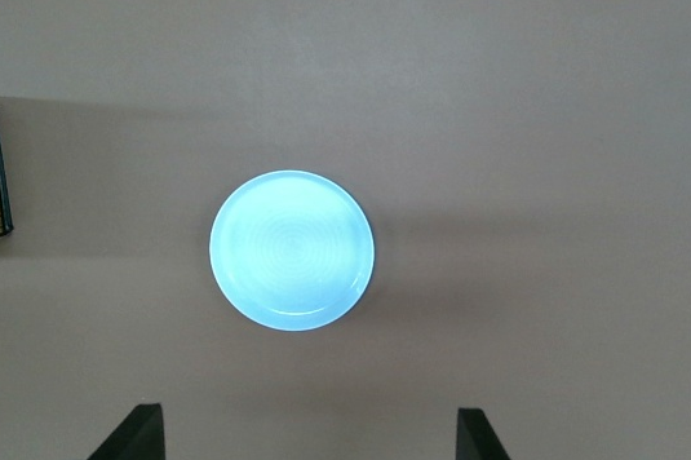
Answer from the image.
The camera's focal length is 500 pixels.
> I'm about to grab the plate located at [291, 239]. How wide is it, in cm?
Approximately 18.7cm.
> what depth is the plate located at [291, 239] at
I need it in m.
Approximately 0.575m.
